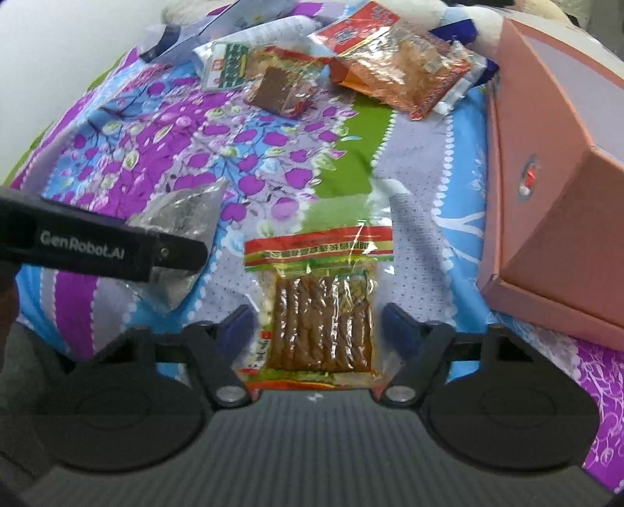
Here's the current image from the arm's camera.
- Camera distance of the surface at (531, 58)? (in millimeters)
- 123 millimeters
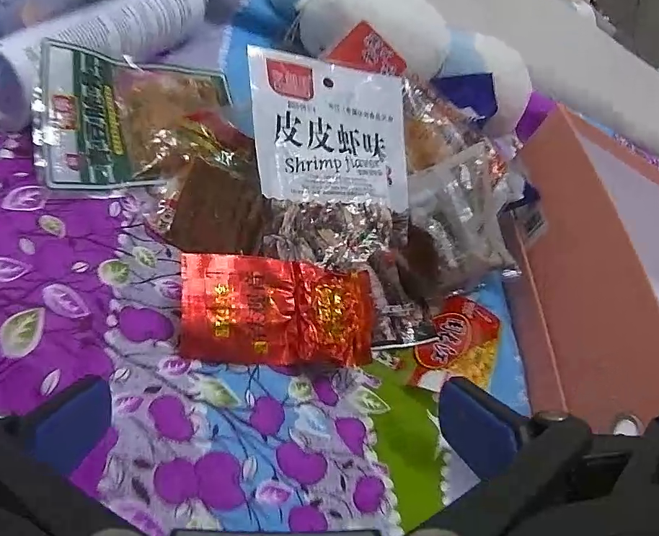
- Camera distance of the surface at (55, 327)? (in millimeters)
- 224 millimeters
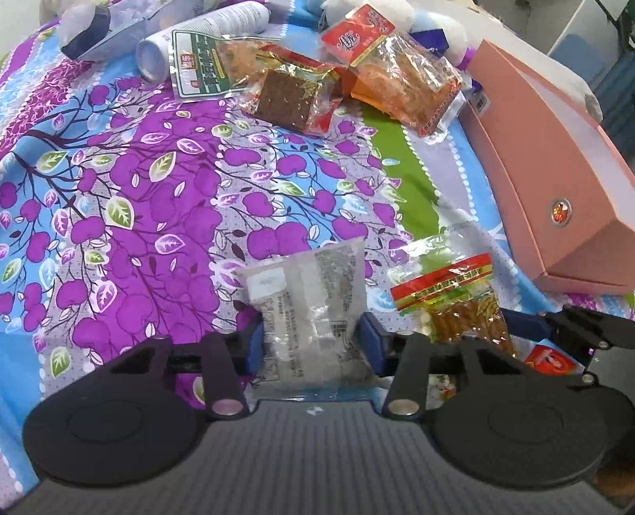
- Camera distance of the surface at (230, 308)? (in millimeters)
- 164 millimeters
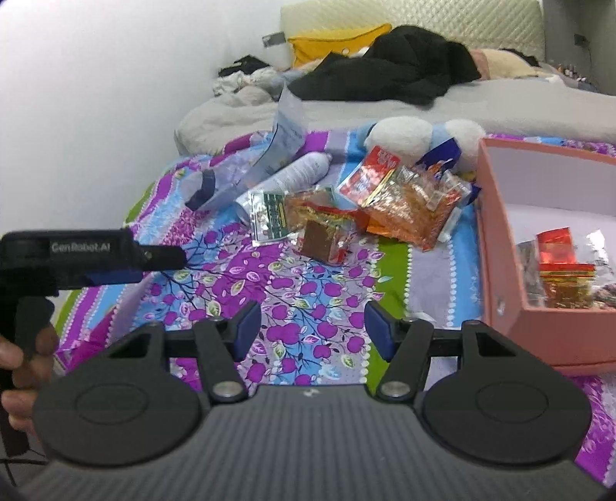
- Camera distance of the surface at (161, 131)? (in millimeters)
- 1284 millimeters
